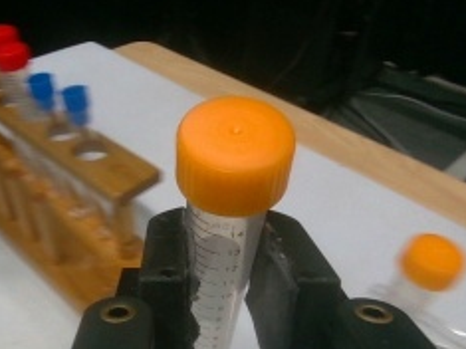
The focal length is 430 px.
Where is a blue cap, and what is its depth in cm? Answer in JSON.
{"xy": [74, 94], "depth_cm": 24.1}
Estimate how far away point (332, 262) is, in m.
0.315
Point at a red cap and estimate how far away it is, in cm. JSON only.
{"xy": [10, 54], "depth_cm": 25.5}
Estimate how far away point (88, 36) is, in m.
1.310
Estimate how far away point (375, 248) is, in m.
0.327
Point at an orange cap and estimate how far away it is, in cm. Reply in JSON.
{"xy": [234, 149], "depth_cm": 6.0}
